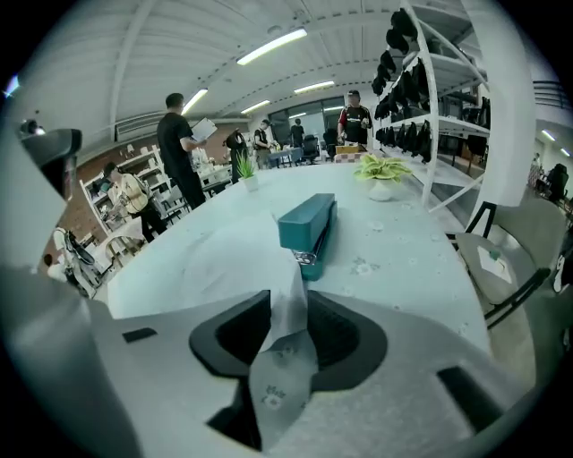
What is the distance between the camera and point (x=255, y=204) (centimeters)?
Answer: approximately 32.4 centimeters
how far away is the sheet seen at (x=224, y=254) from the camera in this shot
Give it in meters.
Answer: approximately 0.185 meters
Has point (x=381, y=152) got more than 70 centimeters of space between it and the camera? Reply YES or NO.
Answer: YES
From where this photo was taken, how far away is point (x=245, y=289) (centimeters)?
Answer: approximately 13.0 centimeters
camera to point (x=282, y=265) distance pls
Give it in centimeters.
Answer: approximately 14.8 centimeters
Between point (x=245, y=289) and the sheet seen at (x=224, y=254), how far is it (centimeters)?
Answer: approximately 7.8 centimeters
